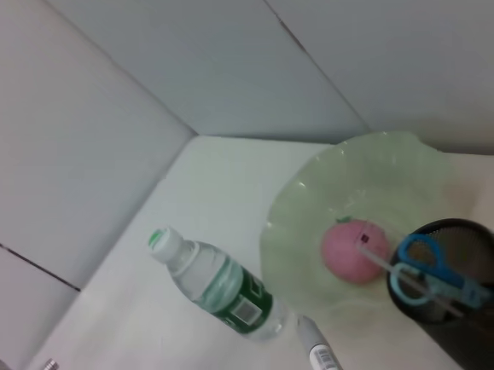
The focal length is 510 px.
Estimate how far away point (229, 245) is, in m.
0.71
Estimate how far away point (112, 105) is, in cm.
89.3
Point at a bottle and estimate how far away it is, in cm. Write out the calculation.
Position in the image: (208, 276)
Opposite edges: (200, 306), (232, 260)
Size in the image = sqrt((232 - 200)^2 + (306 - 260)^2) = 56 px
Physical size: about 5.6 cm
Depth = focal length * physical size / size in the image = 510 * 5.6 / 56 = 51.0 cm
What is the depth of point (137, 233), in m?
0.90
